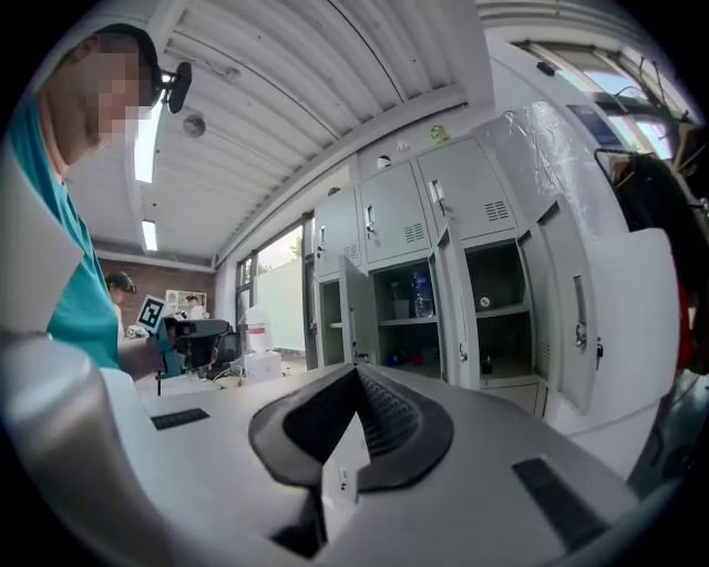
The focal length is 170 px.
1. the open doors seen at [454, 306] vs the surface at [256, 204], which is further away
the surface at [256, 204]
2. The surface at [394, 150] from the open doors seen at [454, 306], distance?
1.44m
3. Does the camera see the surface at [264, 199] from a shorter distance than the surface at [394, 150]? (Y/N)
N
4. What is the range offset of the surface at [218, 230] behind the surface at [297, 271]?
0.49m
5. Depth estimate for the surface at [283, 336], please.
2.33m
